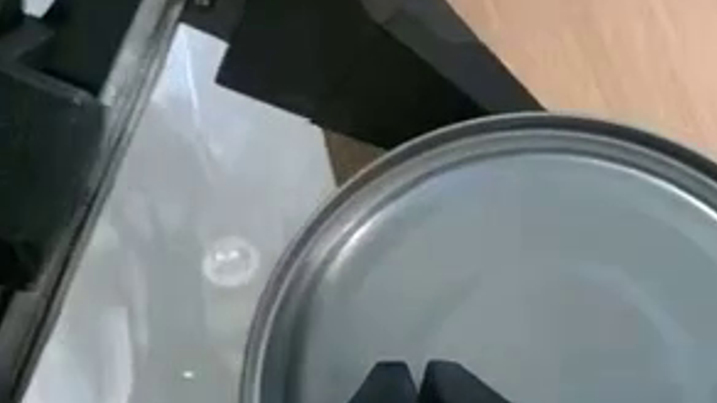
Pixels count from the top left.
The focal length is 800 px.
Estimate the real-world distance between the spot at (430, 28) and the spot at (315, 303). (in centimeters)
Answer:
4.7 cm
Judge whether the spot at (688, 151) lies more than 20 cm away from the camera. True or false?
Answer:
false
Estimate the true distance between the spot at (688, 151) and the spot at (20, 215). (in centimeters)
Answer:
8.8 cm
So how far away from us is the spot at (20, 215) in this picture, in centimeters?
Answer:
8.4 cm
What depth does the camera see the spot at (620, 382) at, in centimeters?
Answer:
10.7 cm
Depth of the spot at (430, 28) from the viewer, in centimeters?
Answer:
12.8 cm
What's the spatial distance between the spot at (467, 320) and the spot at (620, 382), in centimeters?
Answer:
2.2 cm
